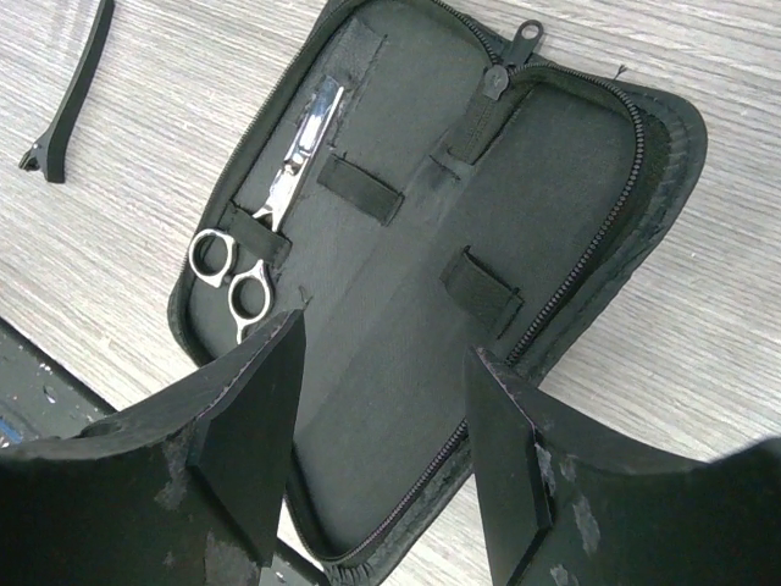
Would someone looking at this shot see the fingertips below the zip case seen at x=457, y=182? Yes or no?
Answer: Yes.
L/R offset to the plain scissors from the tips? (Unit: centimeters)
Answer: Left by 4.5 cm.
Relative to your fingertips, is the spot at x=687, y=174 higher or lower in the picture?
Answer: Higher.
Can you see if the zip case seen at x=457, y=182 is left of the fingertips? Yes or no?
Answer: No.
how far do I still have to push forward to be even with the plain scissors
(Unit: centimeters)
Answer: 12.2 cm.
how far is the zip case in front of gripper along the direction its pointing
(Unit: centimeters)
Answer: 9.8 cm.
